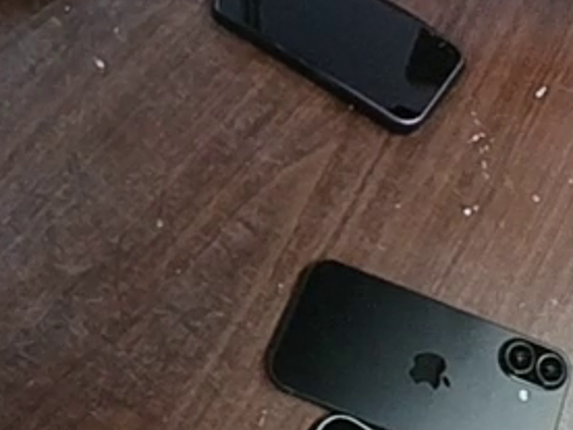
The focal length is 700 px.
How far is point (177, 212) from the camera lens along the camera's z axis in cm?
36.5

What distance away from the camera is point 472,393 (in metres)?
0.328

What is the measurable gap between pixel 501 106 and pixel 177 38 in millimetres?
202

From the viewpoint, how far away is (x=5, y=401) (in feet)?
1.031

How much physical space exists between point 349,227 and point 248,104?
93mm

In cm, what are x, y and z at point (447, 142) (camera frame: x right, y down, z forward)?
(9.3, -4.1, 39.7)

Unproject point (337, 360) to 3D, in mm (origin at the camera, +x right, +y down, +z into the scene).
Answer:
(25, 70, 332)

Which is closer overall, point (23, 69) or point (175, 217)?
point (175, 217)

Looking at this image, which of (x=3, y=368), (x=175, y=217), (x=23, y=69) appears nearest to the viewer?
(x=3, y=368)

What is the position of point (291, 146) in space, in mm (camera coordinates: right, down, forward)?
(3, -38, 388)

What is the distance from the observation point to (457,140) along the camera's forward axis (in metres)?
0.397

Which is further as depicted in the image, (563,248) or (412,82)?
(412,82)

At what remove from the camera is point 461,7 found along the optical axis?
443mm

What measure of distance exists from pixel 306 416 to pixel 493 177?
171 mm

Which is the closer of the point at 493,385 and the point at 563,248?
the point at 493,385

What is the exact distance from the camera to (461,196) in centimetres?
38.2

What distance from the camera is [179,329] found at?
33.9 cm

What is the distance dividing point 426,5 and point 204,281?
236 mm

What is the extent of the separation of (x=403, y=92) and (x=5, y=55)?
24.4cm

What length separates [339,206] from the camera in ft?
1.225

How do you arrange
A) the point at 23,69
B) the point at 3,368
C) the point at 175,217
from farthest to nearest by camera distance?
the point at 23,69 > the point at 175,217 > the point at 3,368

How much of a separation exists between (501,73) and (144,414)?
292 millimetres

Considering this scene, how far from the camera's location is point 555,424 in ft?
1.064
